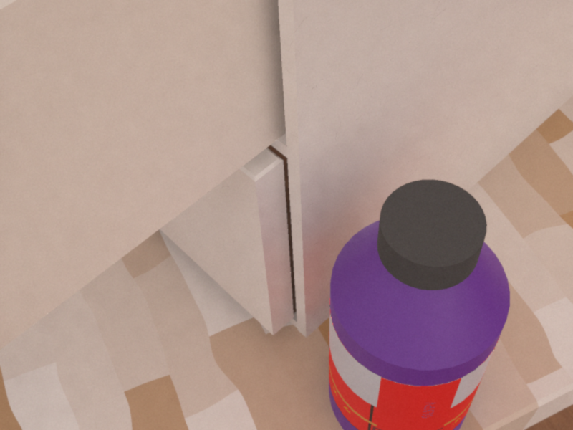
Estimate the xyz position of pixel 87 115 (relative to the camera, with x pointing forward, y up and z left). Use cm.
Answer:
(17.2, 2.2, 4.4)

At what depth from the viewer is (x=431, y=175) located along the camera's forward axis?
1.065 ft

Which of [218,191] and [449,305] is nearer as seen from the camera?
[449,305]

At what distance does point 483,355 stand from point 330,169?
0.249ft

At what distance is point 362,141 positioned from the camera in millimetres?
257

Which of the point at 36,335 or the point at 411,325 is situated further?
the point at 36,335

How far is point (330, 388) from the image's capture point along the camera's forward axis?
303mm

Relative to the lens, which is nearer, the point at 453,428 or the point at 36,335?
the point at 453,428

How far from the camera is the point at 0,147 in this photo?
15.9cm

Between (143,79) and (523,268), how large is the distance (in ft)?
0.747

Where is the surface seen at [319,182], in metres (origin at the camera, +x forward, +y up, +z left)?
(0.252, 0.011, -0.011)

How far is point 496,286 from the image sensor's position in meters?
0.237

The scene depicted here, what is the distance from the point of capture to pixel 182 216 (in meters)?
0.320

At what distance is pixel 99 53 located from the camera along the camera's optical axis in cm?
16.3

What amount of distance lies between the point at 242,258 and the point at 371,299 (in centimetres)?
7.6

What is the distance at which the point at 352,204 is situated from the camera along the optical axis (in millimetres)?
282

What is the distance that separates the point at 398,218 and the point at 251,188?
0.166ft
